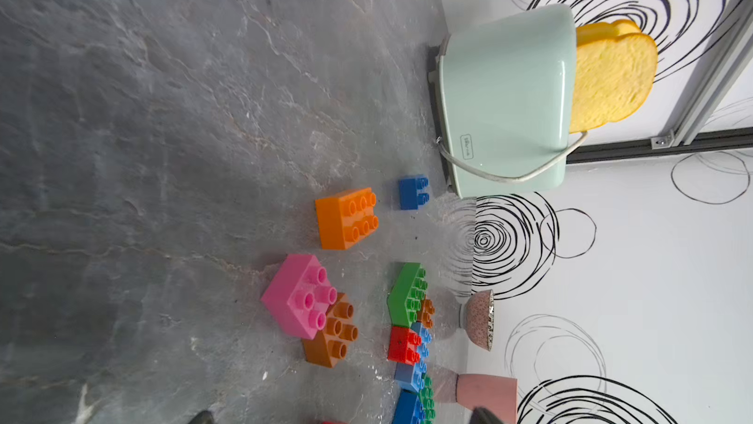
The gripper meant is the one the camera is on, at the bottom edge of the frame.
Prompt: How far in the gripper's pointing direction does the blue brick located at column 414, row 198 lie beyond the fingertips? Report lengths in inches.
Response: ~10.0 in

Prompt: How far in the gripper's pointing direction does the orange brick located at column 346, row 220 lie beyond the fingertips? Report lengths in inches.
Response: ~4.8 in

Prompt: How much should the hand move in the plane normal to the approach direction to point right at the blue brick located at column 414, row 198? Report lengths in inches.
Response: 3.1 in to the right; 1.0 in down

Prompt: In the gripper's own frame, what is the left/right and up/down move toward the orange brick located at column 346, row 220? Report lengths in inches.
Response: 0.1 in to the right; 0.3 in up

